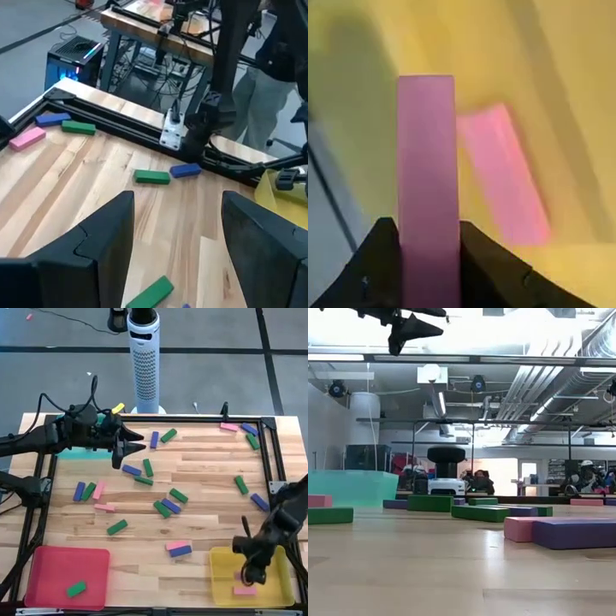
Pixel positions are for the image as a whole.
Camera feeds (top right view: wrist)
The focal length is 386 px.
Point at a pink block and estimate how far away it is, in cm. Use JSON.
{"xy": [427, 147], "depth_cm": 8.6}
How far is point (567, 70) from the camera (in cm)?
16.7
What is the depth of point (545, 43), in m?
0.168
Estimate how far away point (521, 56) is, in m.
0.177
